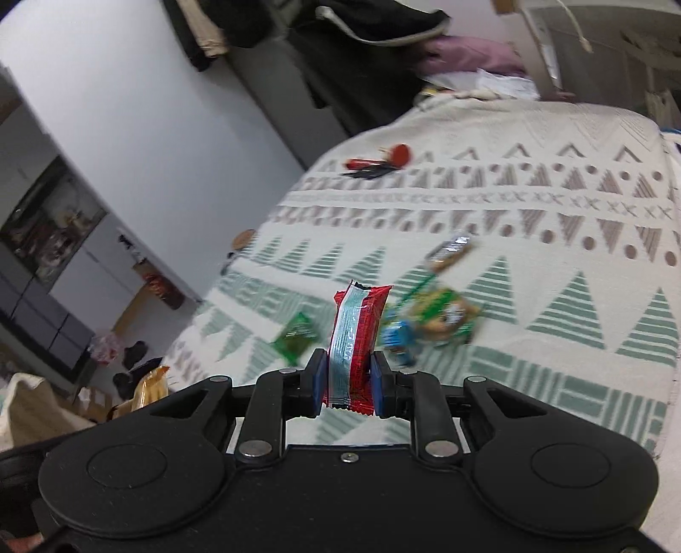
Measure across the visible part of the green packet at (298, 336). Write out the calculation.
Real size ≈ 5.6 cm
Opposite edges: (282, 356), (312, 320)
Size in the image = √((312 − 282)² + (356 − 320)²) = 47 px
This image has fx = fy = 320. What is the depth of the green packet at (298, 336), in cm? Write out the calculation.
Distance from the camera = focal length × real size / size in the image = 320 × 5.6 / 47 = 38.1 cm
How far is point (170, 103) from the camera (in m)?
1.16
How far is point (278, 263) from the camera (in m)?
0.53
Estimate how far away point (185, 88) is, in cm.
118.4
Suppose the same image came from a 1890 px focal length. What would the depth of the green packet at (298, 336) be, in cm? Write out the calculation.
Distance from the camera = focal length × real size / size in the image = 1890 × 5.6 / 47 = 225.2 cm
